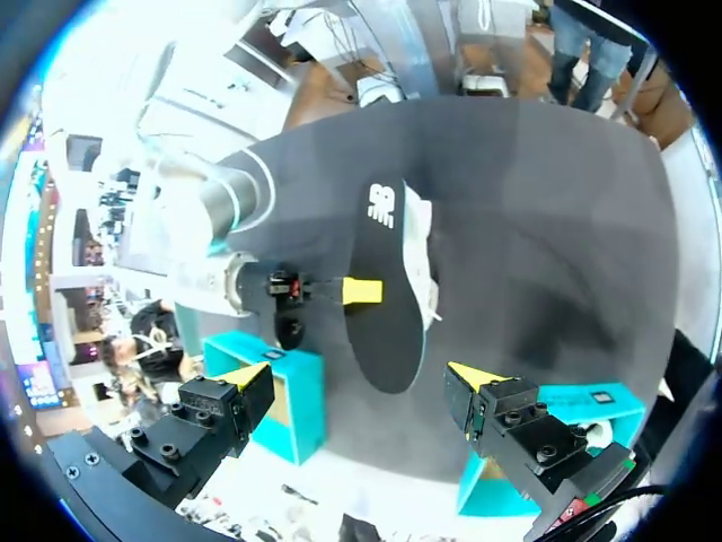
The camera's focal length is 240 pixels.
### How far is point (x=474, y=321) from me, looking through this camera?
About 426 millimeters from the camera.

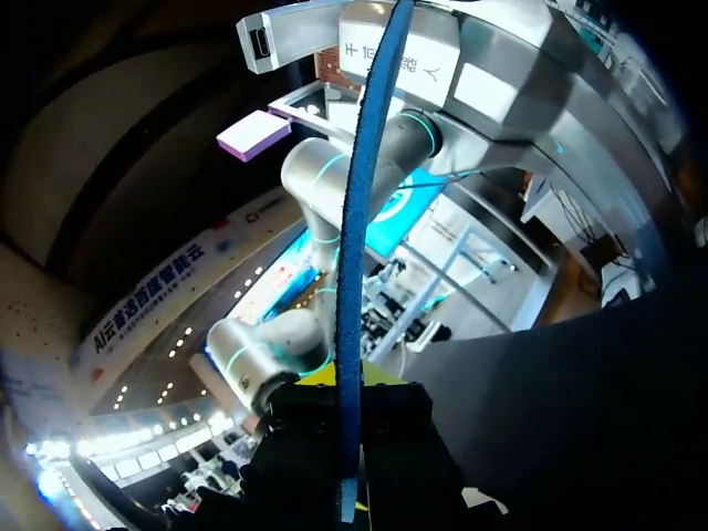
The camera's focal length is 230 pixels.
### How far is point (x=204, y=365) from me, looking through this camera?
About 5066 millimeters from the camera.

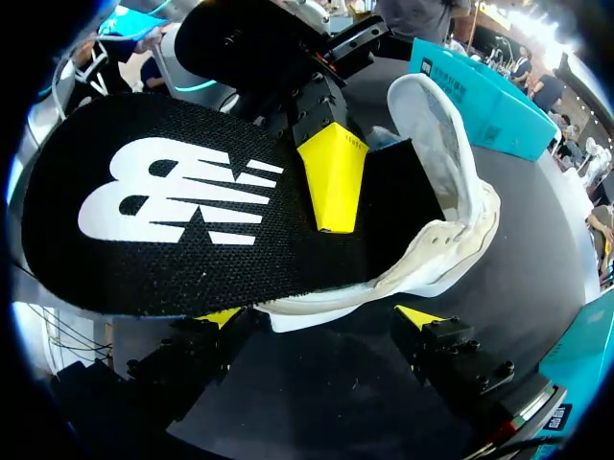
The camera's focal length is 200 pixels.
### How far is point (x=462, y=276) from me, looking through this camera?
About 184 millimeters from the camera.

